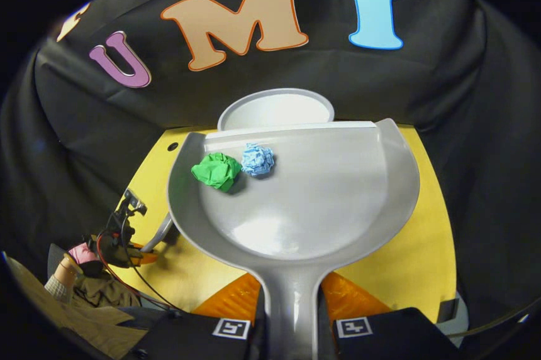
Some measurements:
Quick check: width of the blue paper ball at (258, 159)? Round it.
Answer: Approx. 3 cm.
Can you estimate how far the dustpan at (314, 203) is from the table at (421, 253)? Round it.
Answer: Approx. 38 cm.
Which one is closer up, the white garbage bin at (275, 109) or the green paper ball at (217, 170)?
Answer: The green paper ball.
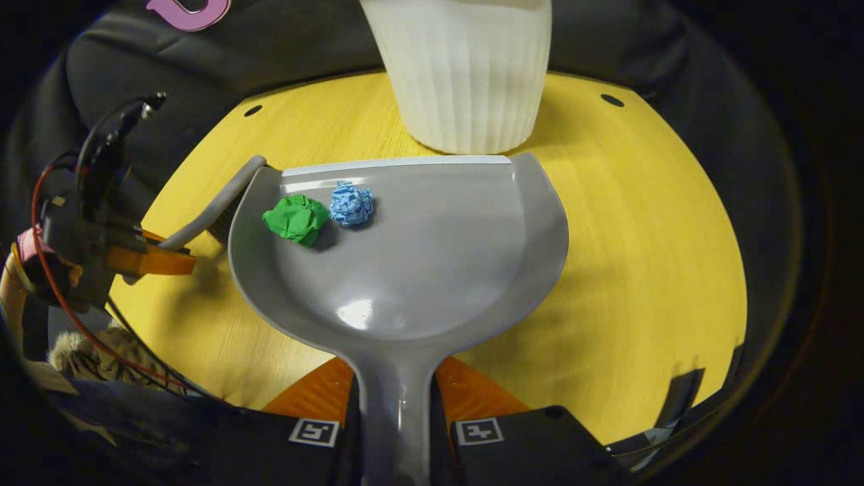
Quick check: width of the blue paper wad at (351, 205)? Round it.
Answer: Approx. 3 cm.
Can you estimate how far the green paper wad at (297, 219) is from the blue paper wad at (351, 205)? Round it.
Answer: Approx. 4 cm.
